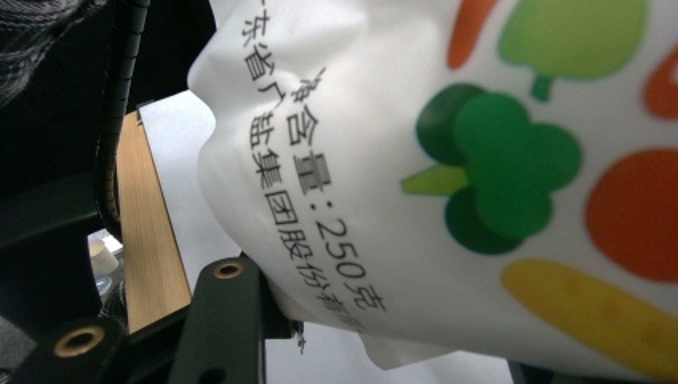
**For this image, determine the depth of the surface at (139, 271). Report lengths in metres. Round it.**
Maybe 0.21 m.

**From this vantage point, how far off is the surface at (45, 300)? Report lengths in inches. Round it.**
14 in.

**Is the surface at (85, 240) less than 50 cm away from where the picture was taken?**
Yes.

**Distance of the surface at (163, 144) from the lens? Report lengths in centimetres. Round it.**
30 cm, roughly.

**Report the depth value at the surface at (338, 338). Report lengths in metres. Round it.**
Close to 0.15 m.

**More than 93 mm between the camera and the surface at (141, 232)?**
Yes.

